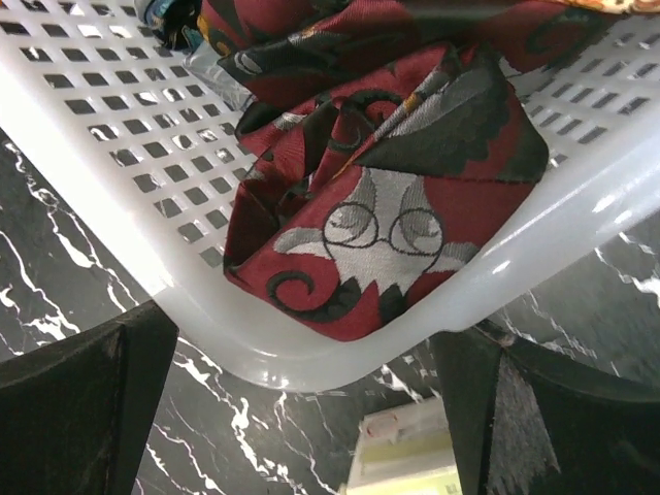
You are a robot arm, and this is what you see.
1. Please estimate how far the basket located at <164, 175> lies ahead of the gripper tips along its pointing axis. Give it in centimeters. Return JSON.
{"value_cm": 2.7}
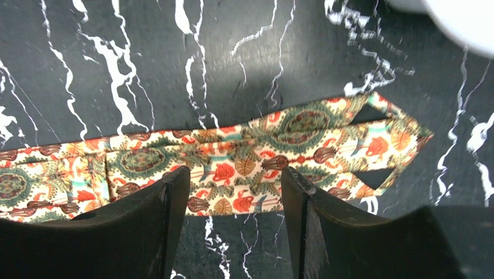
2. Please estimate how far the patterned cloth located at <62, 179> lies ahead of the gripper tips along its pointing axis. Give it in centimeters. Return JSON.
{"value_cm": 1.8}
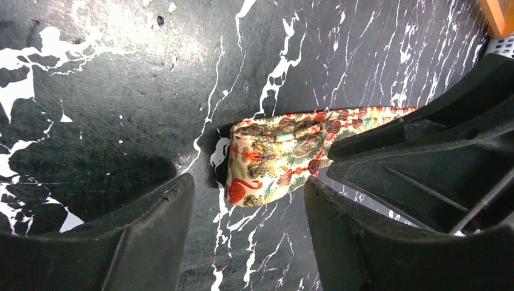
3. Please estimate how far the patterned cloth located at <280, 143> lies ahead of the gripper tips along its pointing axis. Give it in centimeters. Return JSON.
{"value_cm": 2.2}
